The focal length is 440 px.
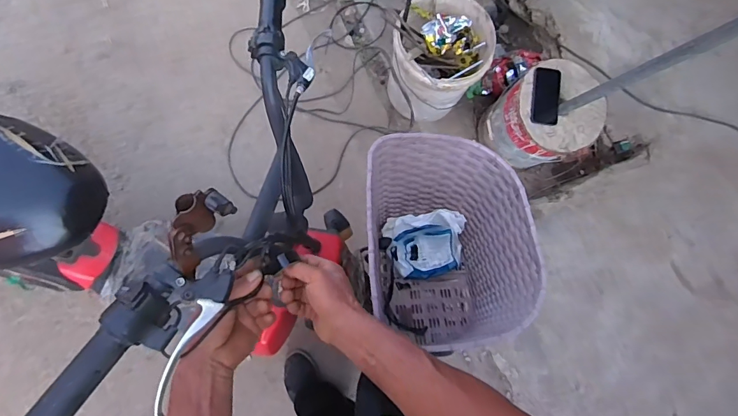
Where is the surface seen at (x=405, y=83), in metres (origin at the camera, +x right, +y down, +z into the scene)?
(0.114, -0.390, 1.358)

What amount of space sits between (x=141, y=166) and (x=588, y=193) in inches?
58.52

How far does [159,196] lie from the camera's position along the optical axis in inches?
55.91

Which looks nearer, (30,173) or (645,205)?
(30,173)

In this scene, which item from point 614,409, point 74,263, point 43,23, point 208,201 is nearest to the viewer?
point 208,201

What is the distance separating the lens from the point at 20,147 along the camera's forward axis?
0.805m

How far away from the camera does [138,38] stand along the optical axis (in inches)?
60.74

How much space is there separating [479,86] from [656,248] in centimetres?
77.9

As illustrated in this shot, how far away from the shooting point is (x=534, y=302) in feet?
2.121

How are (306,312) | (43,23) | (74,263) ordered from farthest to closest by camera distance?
(43,23) > (74,263) > (306,312)

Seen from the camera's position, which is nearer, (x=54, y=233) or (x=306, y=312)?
(x=306, y=312)

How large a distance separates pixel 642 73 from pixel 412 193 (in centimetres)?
59.4

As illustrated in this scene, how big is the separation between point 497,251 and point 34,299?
4.587 ft

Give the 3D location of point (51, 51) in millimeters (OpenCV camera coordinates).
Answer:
(-1151, -567, 1551)

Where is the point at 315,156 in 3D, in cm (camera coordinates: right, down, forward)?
(-18.3, -17.7, 147.4)

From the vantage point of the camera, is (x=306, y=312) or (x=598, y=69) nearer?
(x=306, y=312)

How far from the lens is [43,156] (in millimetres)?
816

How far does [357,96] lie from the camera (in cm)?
154.2

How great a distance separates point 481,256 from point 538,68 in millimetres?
689

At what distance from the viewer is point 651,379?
137.4cm

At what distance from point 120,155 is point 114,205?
0.617 ft

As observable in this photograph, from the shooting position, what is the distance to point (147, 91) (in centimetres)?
153.6

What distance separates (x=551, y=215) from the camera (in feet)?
4.694
